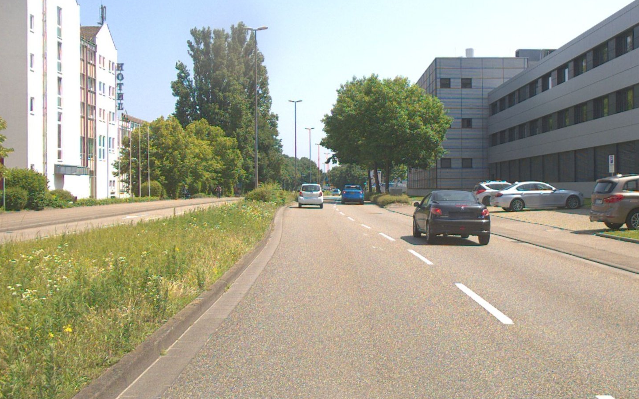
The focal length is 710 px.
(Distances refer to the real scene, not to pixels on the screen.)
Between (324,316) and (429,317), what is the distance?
4.06ft

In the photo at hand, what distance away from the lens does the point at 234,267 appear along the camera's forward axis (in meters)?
12.0

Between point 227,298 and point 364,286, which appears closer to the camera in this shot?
point 227,298

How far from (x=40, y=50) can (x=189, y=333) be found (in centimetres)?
5687

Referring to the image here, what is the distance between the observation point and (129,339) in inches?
240

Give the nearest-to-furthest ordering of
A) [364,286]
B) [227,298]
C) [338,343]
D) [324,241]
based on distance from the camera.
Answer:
[338,343] → [227,298] → [364,286] → [324,241]

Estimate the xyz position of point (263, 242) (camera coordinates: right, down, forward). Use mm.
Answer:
(-1375, 998, 17783)

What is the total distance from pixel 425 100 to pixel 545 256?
51440mm

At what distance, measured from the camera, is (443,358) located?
21.5ft

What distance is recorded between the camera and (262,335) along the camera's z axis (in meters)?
7.41

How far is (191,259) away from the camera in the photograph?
34.2ft

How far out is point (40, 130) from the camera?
58.6 m

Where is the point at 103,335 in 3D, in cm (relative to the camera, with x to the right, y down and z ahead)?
(-174, 105, 590)

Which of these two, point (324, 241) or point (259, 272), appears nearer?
point (259, 272)

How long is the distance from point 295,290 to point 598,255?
26.8ft

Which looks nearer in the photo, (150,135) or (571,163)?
(571,163)

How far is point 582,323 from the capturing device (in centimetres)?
804

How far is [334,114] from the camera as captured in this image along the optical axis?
67566 millimetres

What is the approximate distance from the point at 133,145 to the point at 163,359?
72696 mm

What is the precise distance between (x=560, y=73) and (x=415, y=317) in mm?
51590

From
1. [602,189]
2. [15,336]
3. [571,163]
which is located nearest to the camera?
[15,336]

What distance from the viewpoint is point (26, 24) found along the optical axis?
56305 millimetres

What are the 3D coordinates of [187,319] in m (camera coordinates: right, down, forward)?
(-1.37, 1.19, 7.55)
